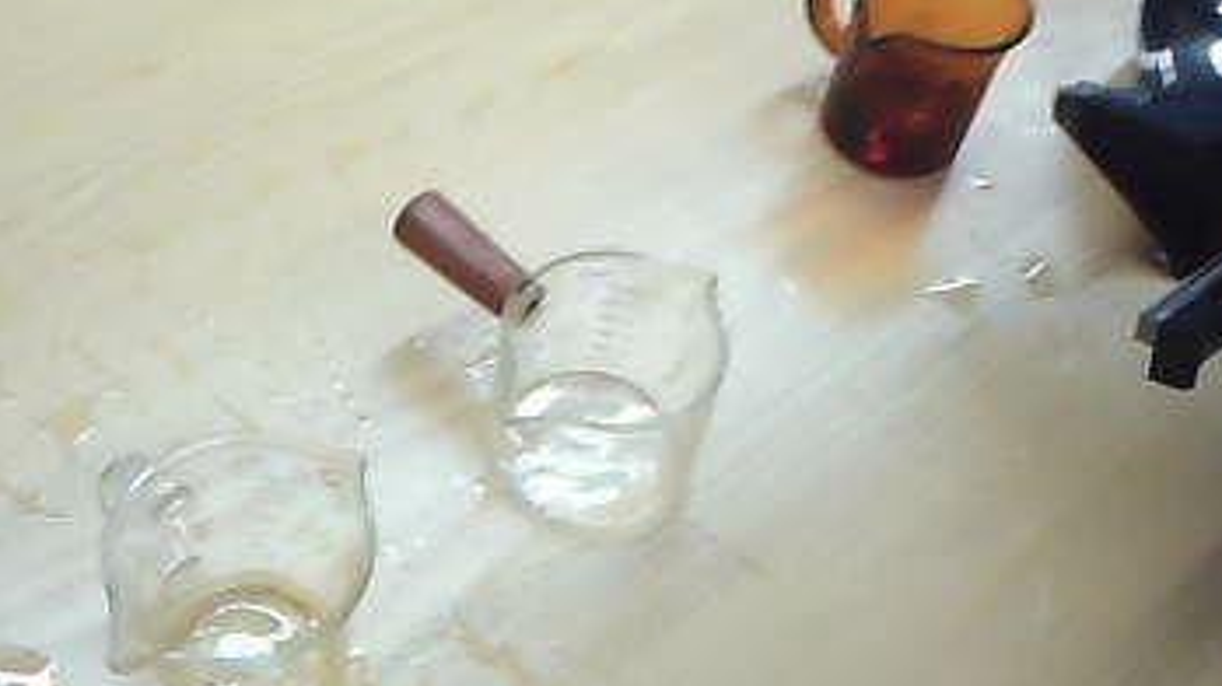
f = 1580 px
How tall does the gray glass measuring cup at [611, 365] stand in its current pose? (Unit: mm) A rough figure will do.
43 millimeters
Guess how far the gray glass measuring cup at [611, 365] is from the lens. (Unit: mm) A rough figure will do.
476 millimeters
